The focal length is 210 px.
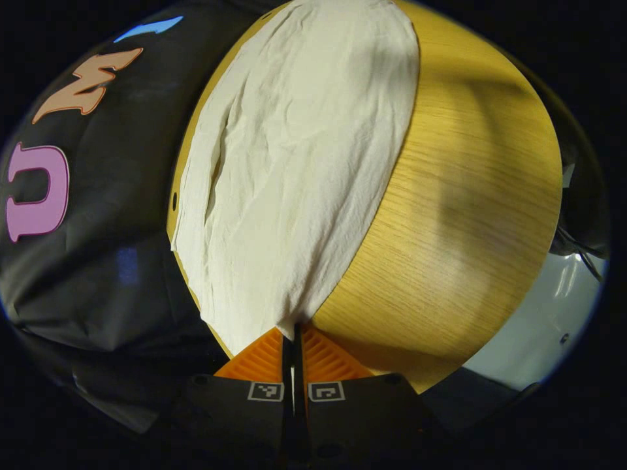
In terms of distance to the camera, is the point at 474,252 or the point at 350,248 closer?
the point at 474,252

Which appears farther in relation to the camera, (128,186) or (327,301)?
(128,186)

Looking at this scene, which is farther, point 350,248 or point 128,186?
point 128,186

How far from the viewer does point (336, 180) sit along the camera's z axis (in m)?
0.105

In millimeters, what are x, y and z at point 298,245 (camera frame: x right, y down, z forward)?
(-8, 7, 119)

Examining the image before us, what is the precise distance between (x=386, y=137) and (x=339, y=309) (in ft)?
0.355

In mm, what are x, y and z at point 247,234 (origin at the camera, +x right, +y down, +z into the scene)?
(-57, -1, 175)

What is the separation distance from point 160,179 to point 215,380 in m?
0.707

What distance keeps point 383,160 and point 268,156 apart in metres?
0.102

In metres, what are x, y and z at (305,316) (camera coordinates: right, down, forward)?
(-0.005, 0.060, 0.127)

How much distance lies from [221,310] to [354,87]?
27.1cm

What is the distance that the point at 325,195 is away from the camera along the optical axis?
4.27 inches

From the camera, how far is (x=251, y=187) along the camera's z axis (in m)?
0.173

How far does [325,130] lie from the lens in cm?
11.3

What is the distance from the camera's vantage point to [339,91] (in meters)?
0.103

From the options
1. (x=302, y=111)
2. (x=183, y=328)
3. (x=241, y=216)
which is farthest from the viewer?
(x=183, y=328)

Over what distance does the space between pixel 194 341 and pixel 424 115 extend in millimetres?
853

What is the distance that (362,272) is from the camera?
10.5cm

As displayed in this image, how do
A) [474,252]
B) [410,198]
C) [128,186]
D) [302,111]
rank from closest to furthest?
[474,252], [410,198], [302,111], [128,186]

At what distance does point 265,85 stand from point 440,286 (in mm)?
232

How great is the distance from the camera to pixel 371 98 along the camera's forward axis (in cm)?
8.6

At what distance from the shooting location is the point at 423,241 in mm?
83

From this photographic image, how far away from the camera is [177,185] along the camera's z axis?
47.7cm
